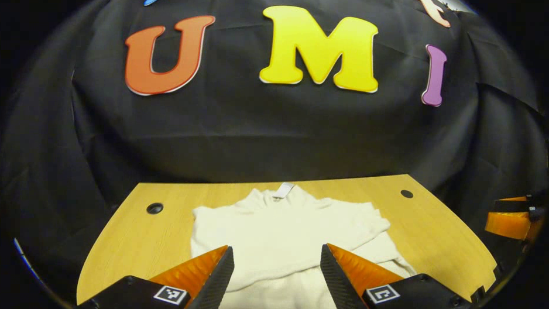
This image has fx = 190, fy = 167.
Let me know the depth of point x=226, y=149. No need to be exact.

Roughly 55 centimeters

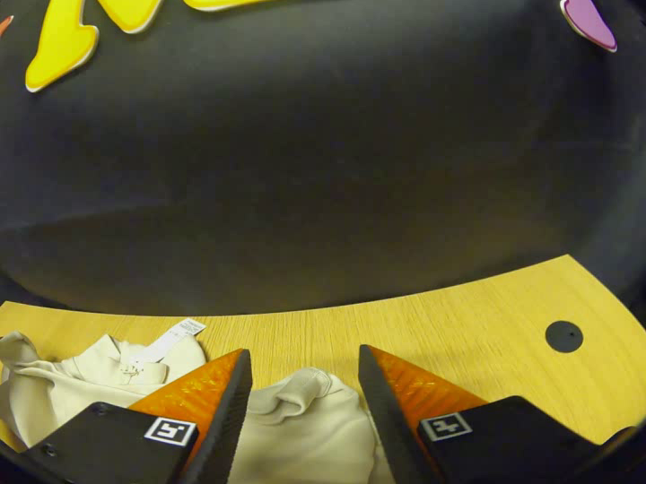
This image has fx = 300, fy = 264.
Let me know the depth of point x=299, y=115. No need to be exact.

Roughly 20 centimeters

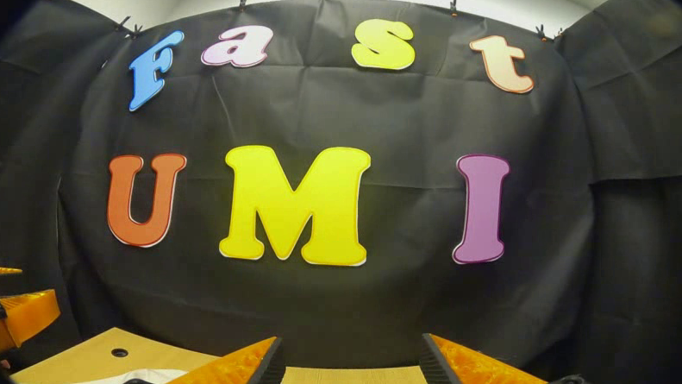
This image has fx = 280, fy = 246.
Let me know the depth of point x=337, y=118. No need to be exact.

Roughly 70 centimeters

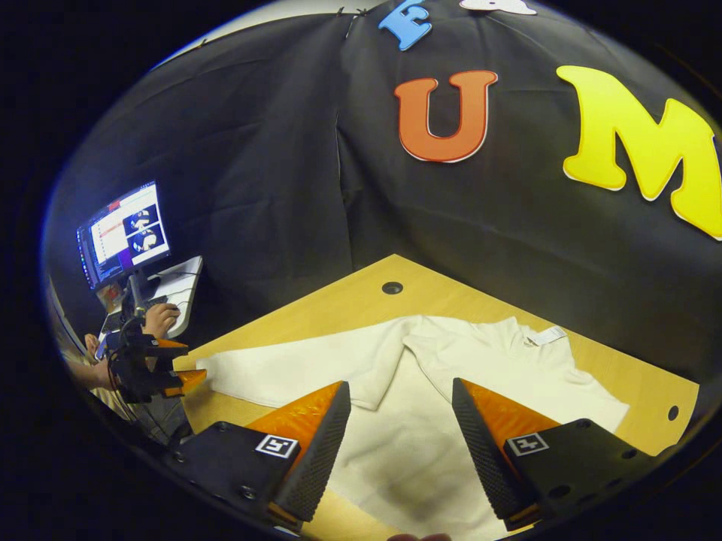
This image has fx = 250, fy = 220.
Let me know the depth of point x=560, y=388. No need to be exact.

Roughly 26 centimeters

